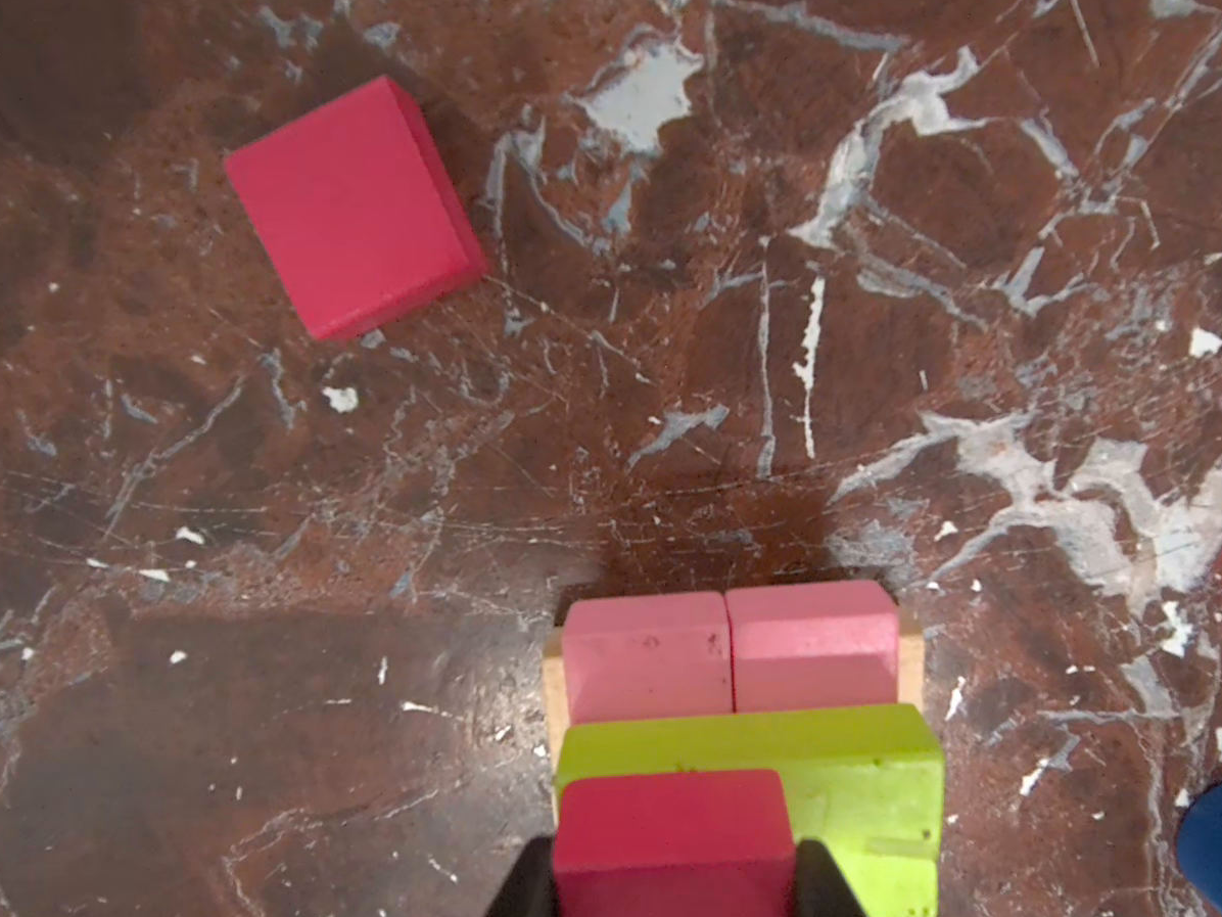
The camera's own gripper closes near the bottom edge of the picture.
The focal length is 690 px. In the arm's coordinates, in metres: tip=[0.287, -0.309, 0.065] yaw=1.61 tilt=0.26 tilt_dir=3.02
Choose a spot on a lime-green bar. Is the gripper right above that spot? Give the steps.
Lime-green bar: pixel (856, 760)
Going straight down, the gripper lands at: (679, 890)
Error right in the image ≈ 0.027 m
Error up in the image ≈ 0.010 m
Image right, in the arm's axes = (cos(yaw), sin(yaw)) = (cos(1.61), sin(1.61)) = (-0.039, 0.999)
Image up, in the arm's axes = (-sin(yaw), cos(yaw)) = (-0.999, -0.039)
Move = error right * image right + error up * image up = 0.027 * (-0.039, 0.999) + 0.010 * (-0.999, -0.039) = (-0.011, 0.027) m
Goal = tip + move = (0.287, -0.309) + (-0.011, 0.027) = (0.276, -0.282) m
Distance to move = sqrt((-0.011)^2 + 0.027^2) = 0.029 m
Lined up (within 0.02 m)? 0.029 >= 0.02, so no
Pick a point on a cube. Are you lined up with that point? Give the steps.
Cube: pixel (353, 205)
Going straight down, the gripper lands at: (679, 890)
Error right in the image ≈ -0.053 m
Error up in the image ≈ 0.089 m
Image right, in the arm's axes = (cos(yaw), sin(yaw)) = (cos(1.61), sin(1.61)) = (-0.039, 0.999)
Image up, in the arm's axes = (-sin(yaw), cos(yaw)) = (-0.999, -0.039)
Move = error right * image right + error up * image up = -0.053 * (-0.039, 0.999) + 0.089 * (-0.999, -0.039) = (-0.087, -0.056) m
Goal = tip + move = (0.287, -0.309) + (-0.087, -0.056) = (0.200, -0.365) m
Distance to move = sqrt((-0.087)^2 + (-0.056)^2) = 0.103 m
Lined up (within 0.02 m)? 0.103 >= 0.02, so no
